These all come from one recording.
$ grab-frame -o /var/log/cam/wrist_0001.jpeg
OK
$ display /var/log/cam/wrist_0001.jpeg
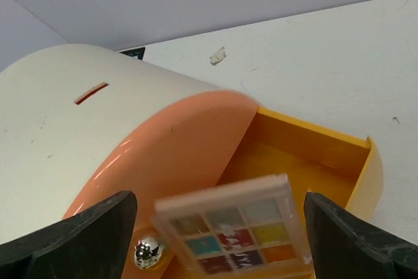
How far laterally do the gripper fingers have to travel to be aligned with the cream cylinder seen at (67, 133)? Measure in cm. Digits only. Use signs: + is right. -8.2
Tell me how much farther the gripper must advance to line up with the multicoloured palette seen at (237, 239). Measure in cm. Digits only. 0.8
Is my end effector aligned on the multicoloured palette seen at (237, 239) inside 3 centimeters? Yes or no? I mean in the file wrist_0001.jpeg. no
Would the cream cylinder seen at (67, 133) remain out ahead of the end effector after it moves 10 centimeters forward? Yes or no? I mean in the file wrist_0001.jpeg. no
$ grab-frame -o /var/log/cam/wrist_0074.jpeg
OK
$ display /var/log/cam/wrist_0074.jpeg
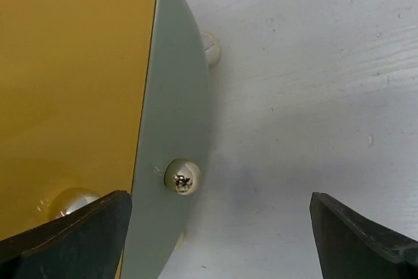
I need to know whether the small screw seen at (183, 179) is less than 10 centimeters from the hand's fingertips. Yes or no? yes
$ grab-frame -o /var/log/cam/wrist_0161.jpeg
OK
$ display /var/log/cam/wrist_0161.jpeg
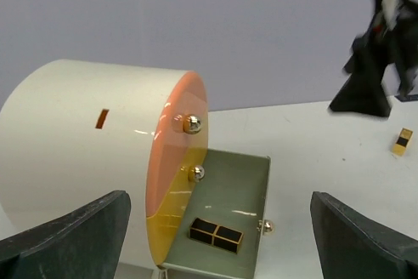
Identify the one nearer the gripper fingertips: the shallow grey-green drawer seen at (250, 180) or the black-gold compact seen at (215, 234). black-gold compact
